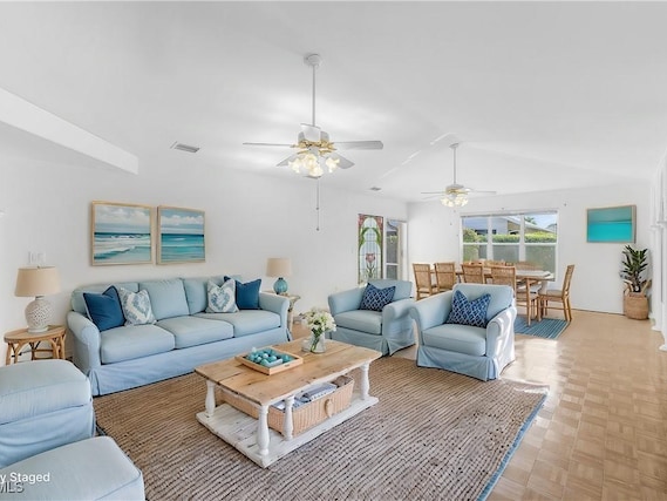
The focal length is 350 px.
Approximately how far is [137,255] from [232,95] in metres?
2.35

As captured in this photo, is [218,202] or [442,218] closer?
[218,202]

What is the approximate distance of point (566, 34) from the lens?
82.5 inches

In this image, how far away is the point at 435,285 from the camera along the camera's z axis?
23.3 ft

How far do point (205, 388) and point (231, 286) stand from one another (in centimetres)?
149

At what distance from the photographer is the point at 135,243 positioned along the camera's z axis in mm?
4225

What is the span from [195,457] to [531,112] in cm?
395

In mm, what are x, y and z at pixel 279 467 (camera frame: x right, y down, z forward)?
(-333, 1324, 2133)

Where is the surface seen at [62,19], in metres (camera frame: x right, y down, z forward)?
(-1.71, -1.46, 2.14)

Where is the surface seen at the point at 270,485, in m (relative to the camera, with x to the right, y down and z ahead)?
(-0.36, 1.33, 1.98)

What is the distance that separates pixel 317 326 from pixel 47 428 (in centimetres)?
187

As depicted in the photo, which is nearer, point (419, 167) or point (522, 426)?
point (522, 426)

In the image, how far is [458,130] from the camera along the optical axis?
443 cm

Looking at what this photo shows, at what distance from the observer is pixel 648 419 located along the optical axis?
2787 millimetres

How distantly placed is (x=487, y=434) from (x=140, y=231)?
4.19 metres

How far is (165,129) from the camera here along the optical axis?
380 centimetres

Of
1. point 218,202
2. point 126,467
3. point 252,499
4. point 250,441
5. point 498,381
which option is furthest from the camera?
point 218,202

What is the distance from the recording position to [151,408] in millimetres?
2827

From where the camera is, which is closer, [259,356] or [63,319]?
[259,356]

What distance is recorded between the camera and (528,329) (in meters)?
5.50

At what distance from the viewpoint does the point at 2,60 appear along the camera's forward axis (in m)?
2.29

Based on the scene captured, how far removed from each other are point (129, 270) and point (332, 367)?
9.73ft

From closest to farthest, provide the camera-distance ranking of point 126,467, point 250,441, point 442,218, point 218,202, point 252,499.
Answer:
point 126,467
point 252,499
point 250,441
point 218,202
point 442,218
